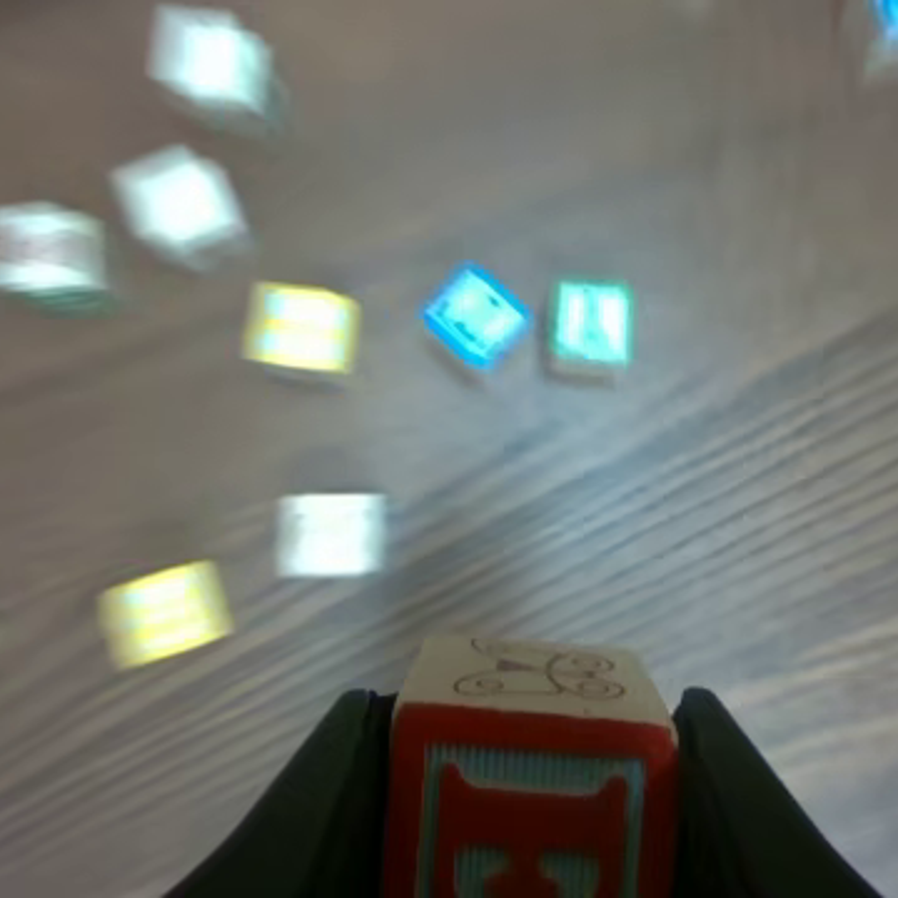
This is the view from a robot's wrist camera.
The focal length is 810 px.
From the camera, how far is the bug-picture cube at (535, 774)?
7.9 centimetres.
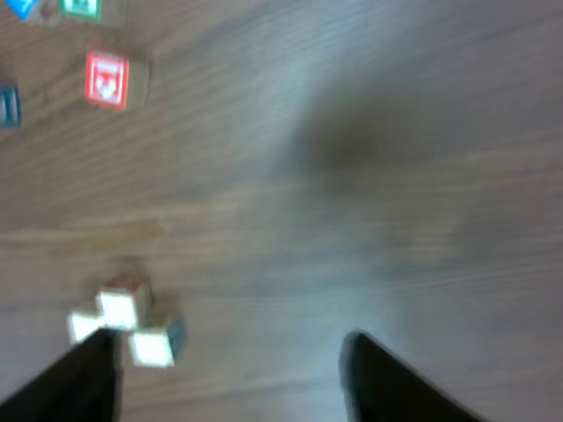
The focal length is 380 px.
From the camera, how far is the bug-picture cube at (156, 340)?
30.3 centimetres.
